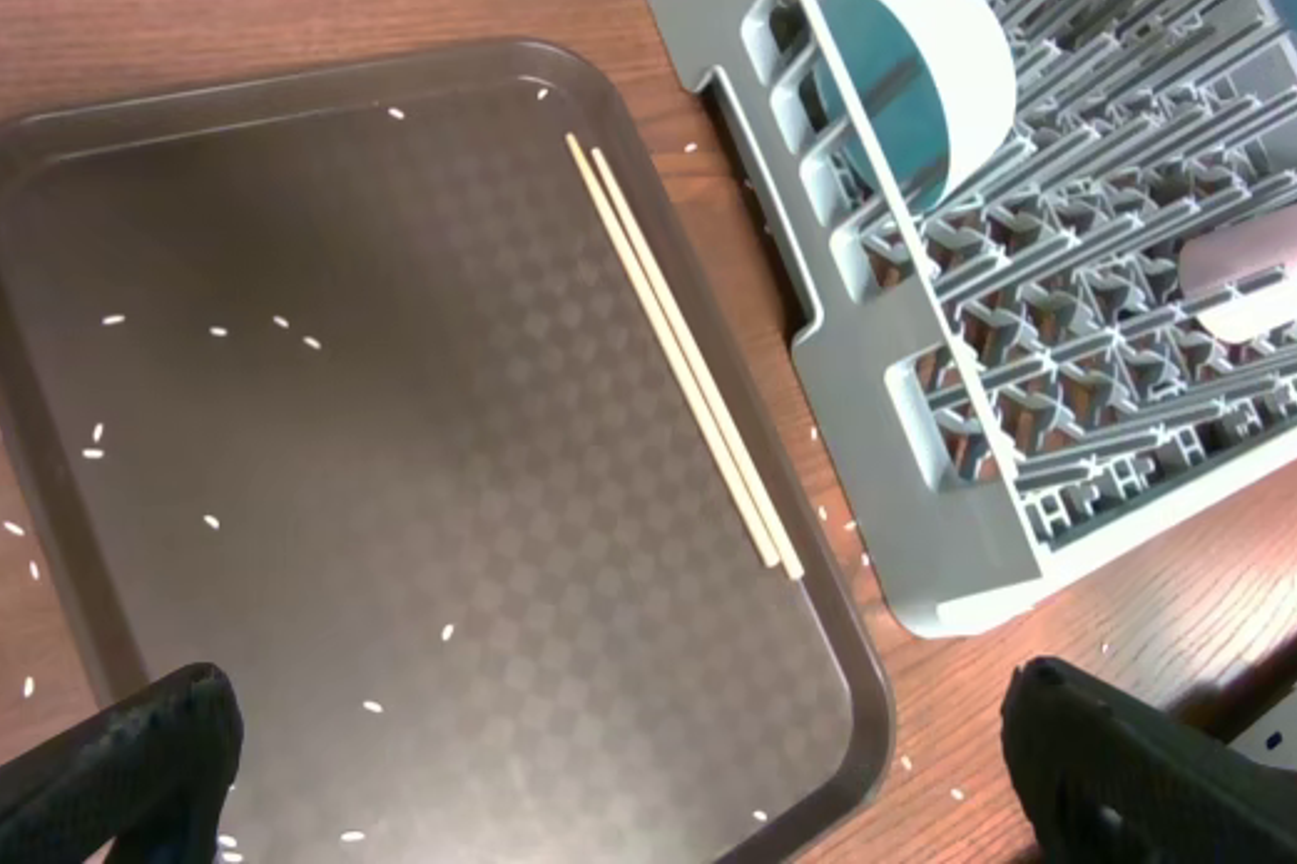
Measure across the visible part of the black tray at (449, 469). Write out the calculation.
True size: about 30.4 cm
Edges: (68, 607), (743, 364)
Apparent size = sqrt((743 - 68)^2 + (607 - 364)^2) = 717 px
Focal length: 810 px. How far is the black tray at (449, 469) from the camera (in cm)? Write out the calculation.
Depth = focal length * true size / apparent size = 810 * 30.4 / 717 = 34.3 cm
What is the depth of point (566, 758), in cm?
33.9
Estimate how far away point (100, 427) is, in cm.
31.0
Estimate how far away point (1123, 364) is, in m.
0.504
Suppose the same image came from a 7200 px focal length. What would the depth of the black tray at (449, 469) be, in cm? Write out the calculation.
Depth = focal length * true size / apparent size = 7200 * 30.4 / 717 = 305.3 cm
